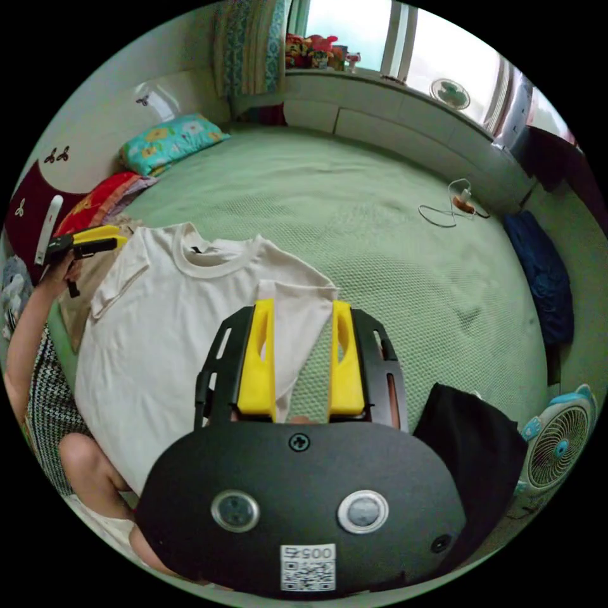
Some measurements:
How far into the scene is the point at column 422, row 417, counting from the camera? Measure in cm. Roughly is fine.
That's 22 cm.
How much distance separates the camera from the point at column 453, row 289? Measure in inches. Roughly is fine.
Somewhere near 14 in.
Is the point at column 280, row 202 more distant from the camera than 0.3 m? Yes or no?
Yes
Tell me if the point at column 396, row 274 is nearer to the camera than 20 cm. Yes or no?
No
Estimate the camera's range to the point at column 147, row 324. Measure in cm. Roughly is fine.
27 cm, roughly.
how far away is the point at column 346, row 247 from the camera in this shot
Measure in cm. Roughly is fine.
Maybe 38 cm.
